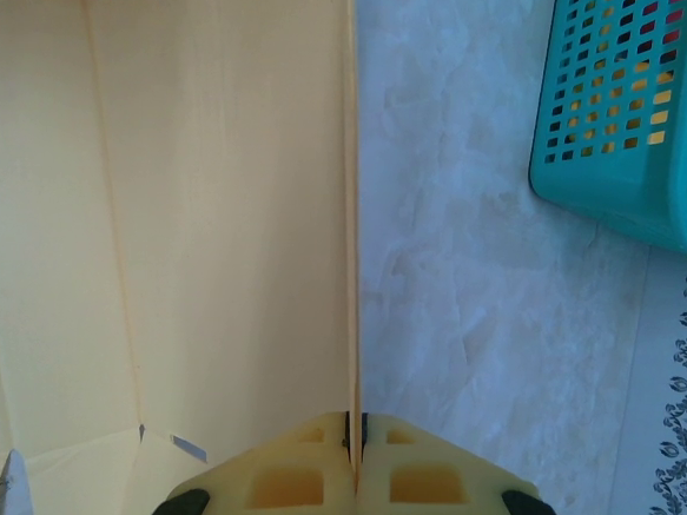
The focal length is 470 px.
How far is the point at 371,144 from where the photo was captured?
23.4 cm

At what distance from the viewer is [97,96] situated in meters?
0.161

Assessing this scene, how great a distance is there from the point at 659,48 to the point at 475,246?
139mm

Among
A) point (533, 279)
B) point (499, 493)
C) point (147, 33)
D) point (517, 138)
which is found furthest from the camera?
point (533, 279)

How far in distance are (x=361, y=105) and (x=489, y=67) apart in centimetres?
10.6

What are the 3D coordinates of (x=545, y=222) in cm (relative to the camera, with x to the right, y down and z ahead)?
(14.6, -2.6, 33.1)

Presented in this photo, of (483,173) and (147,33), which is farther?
(483,173)

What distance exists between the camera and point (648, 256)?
0.441m

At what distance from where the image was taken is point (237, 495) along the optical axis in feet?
0.204

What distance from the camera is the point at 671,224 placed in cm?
21.7

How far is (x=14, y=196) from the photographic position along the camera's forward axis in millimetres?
150

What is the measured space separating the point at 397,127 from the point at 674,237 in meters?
0.149

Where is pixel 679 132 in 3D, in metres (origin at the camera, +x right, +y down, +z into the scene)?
(0.156, -0.058, 0.211)

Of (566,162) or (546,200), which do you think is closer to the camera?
(566,162)

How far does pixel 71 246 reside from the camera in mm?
160

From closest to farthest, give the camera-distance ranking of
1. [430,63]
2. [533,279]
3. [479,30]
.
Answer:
[430,63]
[479,30]
[533,279]

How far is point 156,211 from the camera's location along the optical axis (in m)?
0.166

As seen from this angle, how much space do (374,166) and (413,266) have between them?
6.0cm

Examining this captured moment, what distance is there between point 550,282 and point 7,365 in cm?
32.6

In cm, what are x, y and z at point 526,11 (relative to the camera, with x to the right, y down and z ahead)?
(12.0, -16.1, 30.1)

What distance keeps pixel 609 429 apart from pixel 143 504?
41.3 centimetres

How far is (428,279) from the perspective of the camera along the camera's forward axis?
26.4 centimetres

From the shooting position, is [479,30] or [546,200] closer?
[479,30]
